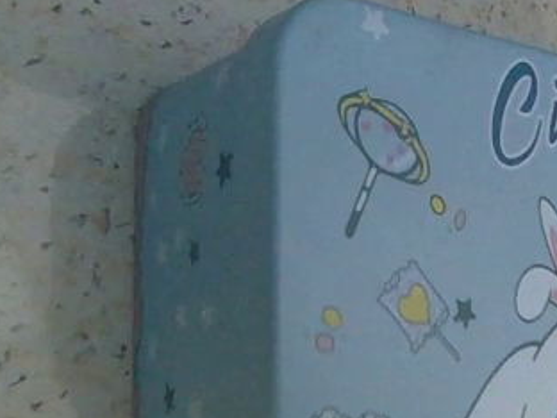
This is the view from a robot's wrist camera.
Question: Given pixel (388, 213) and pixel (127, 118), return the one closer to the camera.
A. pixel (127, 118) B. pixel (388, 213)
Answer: B

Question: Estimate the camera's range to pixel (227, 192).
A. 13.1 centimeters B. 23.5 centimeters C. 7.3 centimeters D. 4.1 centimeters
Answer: A

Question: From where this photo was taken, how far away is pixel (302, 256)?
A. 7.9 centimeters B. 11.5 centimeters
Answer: B

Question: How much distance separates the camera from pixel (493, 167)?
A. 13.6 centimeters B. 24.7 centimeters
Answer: A

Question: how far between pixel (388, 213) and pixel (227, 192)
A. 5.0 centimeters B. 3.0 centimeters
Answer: B

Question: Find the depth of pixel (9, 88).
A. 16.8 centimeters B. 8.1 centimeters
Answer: A

